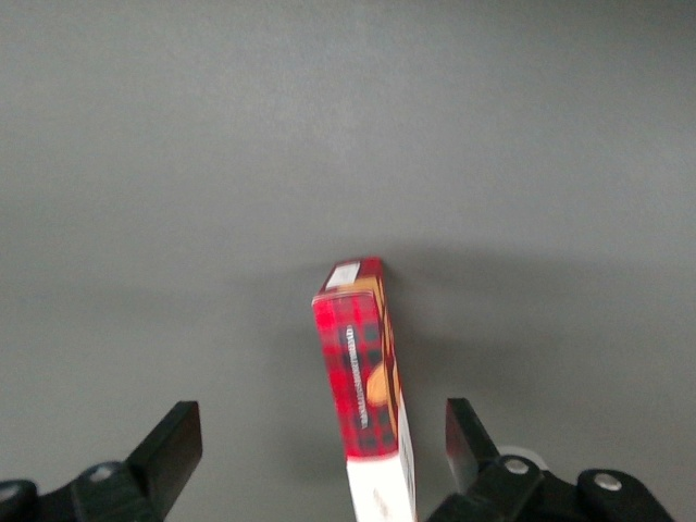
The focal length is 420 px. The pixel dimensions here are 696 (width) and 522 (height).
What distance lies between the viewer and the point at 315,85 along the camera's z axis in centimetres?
33.6

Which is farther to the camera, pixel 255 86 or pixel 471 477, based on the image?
pixel 255 86

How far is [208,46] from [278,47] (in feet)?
0.189

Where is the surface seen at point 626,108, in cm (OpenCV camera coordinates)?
(21.0, -12.1, 31.9)

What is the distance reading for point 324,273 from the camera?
1.218ft

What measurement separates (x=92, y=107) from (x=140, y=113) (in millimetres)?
42

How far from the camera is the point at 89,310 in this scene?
1.313ft

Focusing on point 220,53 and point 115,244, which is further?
point 115,244

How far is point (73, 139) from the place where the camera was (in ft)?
1.191

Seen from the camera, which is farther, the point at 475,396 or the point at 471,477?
the point at 475,396

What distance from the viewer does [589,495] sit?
91 mm

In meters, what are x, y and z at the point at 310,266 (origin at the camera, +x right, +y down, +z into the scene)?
(-0.036, 0.000, 0.371)

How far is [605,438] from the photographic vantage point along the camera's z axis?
383 millimetres

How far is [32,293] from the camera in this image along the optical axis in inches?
15.80

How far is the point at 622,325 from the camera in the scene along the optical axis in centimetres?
35.8

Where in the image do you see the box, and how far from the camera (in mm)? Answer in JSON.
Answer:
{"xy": [364, 360], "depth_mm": 277}

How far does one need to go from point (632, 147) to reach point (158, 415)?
488 mm

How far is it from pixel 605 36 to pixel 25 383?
1.983 ft
